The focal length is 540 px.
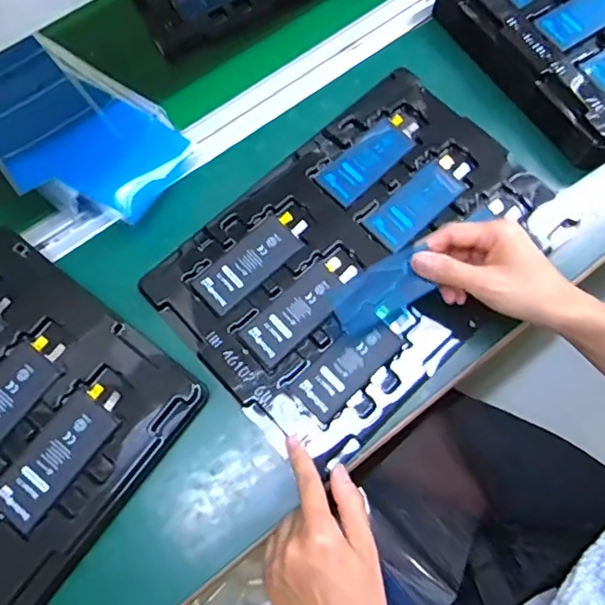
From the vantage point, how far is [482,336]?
0.45 meters

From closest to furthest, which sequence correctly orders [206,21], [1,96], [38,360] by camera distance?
[38,360]
[1,96]
[206,21]

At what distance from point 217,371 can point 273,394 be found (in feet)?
0.17

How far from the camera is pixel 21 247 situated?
45.2 cm

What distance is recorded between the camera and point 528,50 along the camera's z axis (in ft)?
1.60

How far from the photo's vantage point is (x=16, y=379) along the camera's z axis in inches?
16.55

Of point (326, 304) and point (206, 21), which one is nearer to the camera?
point (326, 304)

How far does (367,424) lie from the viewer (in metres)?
0.43

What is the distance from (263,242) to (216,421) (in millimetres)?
159

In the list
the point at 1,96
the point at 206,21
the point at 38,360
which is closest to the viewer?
the point at 38,360

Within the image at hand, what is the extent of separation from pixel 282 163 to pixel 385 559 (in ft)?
1.13

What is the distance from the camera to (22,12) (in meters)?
0.33

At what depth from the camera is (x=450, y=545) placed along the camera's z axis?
0.45 m

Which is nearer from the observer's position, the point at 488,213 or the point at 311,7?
the point at 488,213

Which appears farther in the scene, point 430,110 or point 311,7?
point 311,7

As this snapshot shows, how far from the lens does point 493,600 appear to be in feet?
1.48

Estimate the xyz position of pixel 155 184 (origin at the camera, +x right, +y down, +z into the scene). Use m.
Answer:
(-0.129, -0.103, 0.470)

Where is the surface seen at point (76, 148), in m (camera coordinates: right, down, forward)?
(-0.198, -0.135, 0.470)

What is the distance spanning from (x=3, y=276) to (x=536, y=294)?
0.42 m

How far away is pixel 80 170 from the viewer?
46.3 cm

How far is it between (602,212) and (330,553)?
0.73 m

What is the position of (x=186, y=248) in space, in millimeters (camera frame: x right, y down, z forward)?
(-103, -49, 484)

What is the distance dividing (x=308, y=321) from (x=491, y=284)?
0.15 m
